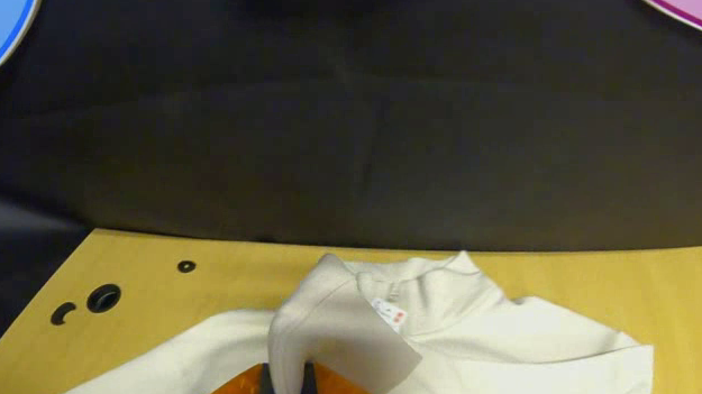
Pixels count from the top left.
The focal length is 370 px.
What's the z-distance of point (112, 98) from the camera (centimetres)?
about 22.8cm

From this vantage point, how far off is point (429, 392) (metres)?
about 0.251m

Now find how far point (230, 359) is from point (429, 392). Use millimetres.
about 176mm

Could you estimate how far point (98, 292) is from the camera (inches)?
about 14.8in

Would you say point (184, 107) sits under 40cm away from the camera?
yes

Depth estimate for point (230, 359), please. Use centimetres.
about 28.0cm

